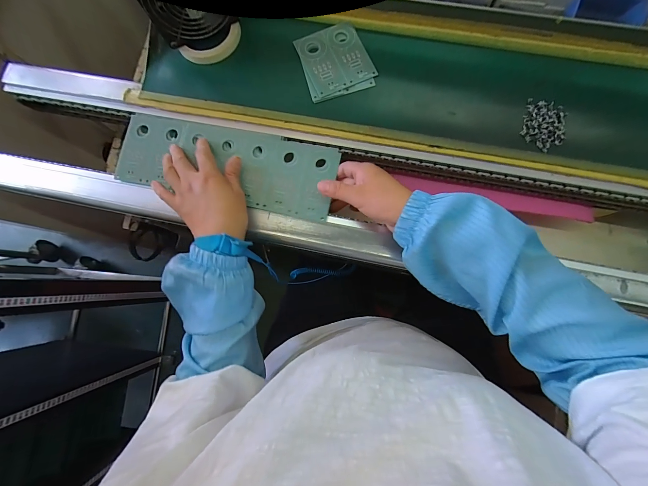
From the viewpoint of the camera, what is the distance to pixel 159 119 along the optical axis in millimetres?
433

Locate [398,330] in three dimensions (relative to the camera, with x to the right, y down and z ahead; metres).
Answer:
(0.110, 0.130, 0.430)

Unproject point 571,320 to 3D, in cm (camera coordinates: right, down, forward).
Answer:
(22.4, 7.0, 26.3)

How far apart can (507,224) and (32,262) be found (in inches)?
58.68

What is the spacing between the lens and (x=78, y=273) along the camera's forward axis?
3.136 ft

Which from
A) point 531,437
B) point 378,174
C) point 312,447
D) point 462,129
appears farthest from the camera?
point 462,129

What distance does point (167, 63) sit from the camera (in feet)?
1.47

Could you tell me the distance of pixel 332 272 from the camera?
0.56 metres

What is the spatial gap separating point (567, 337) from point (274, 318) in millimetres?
481

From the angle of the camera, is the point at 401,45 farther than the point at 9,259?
No

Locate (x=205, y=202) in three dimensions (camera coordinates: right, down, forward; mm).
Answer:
(-141, -48, 344)

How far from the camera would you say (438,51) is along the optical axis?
0.44 metres

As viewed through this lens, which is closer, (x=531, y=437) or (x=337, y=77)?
(x=531, y=437)

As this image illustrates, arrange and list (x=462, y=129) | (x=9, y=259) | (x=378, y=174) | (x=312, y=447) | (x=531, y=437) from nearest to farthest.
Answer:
(x=312, y=447)
(x=531, y=437)
(x=378, y=174)
(x=462, y=129)
(x=9, y=259)

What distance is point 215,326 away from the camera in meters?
0.34

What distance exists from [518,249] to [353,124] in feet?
0.86

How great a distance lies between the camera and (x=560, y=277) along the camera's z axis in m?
0.28

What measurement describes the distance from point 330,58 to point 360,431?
0.47 metres

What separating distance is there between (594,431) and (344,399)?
0.685ft

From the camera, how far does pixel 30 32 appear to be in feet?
1.79

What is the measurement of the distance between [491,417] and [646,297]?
29.2cm

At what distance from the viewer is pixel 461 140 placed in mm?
401
